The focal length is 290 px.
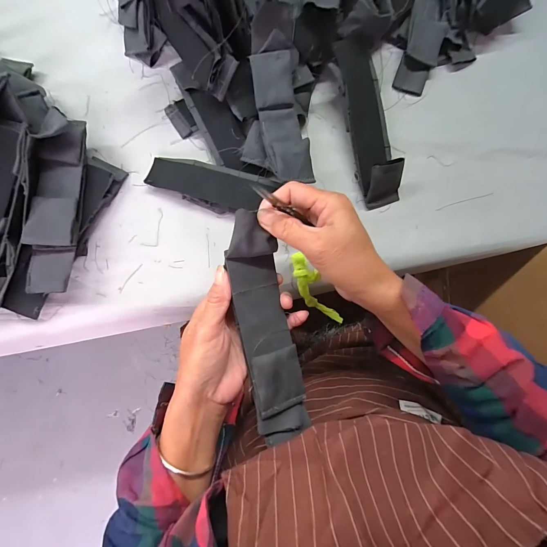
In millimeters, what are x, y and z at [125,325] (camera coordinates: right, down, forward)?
(-177, 62, 352)

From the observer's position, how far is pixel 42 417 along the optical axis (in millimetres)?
1005

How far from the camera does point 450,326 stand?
23.4 centimetres

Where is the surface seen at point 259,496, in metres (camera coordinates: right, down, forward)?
(-0.009, 0.143, 0.189)

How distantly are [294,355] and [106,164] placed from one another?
12.44 inches

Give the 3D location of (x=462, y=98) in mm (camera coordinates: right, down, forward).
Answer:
(255, -235, 397)

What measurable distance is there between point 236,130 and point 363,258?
24.4 centimetres

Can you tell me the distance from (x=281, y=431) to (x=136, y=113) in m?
0.411

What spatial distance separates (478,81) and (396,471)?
0.481m

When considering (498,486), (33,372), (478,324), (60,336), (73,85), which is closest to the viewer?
(498,486)

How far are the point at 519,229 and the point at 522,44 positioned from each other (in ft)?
0.867

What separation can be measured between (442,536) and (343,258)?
17.0 cm

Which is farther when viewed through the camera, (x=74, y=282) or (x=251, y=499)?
(x=74, y=282)

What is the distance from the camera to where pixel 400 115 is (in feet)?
1.278

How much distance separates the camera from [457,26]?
15.24 inches

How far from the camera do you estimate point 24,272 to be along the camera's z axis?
0.316m

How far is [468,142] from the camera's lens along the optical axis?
381mm

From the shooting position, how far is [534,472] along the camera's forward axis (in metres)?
0.179

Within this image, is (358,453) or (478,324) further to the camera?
(478,324)

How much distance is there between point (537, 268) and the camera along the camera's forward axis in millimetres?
383

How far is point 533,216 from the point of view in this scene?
37.1cm

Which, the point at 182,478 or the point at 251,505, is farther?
the point at 182,478

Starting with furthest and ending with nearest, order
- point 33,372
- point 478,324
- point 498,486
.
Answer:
point 33,372
point 478,324
point 498,486
